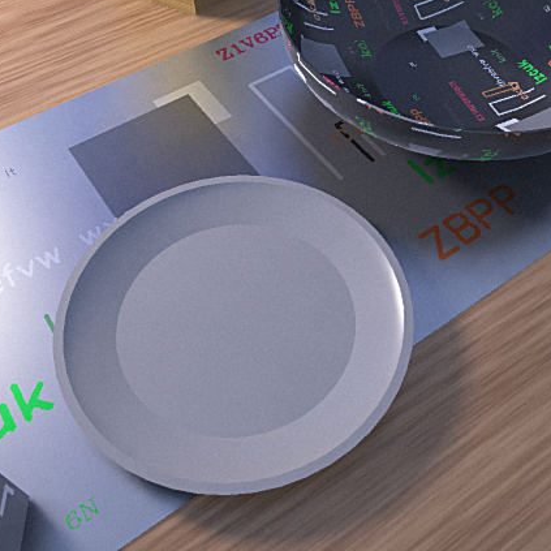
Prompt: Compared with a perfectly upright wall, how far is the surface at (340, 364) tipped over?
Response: 89°

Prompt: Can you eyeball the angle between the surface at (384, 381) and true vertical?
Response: 61°

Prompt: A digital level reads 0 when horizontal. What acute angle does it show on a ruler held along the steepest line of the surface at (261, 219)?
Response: 20°

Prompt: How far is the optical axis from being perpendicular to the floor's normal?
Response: 58°

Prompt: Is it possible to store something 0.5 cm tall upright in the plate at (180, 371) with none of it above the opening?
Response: Yes

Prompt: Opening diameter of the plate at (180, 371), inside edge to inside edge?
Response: 14.9 cm

